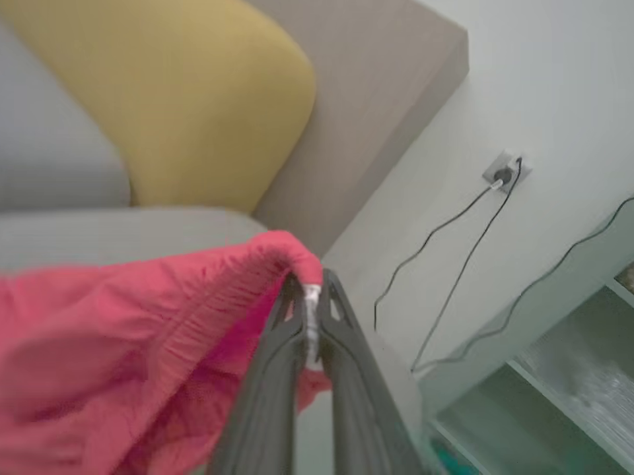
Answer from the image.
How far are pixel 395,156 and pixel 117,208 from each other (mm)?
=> 672 mm.
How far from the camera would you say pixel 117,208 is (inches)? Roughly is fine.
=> 24 in.
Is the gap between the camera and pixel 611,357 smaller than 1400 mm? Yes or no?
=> Yes.
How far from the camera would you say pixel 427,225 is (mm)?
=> 918 mm.
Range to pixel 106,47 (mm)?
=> 660 mm.
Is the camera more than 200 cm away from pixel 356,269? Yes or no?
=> No.
